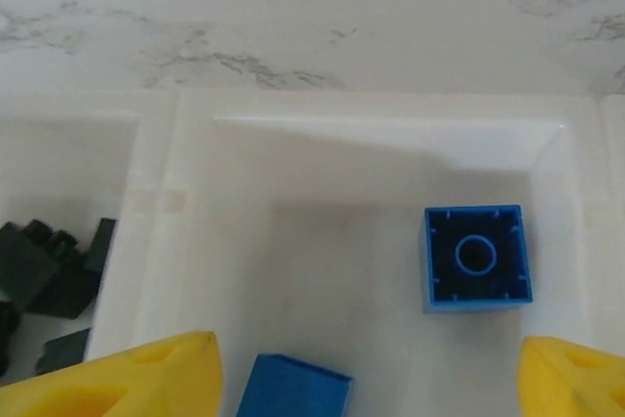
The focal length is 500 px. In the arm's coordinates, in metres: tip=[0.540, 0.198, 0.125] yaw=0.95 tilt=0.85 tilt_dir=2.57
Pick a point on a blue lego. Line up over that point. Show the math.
Blue lego: pixel (471, 246)
Where the gripper would land: (385, 374)
Offset right in the picture ≈ 0.029 m
Offset up in the picture ≈ 0.038 m
Picture right, in the arm's axes = (cos(yaw), sin(yaw)) = (cos(0.95), sin(0.95)) = (0.582, 0.813)
Picture up, in the arm's axes = (-sin(yaw), cos(yaw)) = (-0.813, 0.582)
Move = offset right × picture right + offset up × picture up = 0.029 × (0.582, 0.813) + 0.038 × (-0.813, 0.582) = (-0.014, 0.046) m
Goal = tip + move = (0.540, 0.198) + (-0.014, 0.046) = (0.526, 0.244) m
Distance to move = √((-0.014)² + 0.046²) = 0.048 m
Lined up to begin with (within 0.02 m)? 0.048 ≥ 0.02, so no
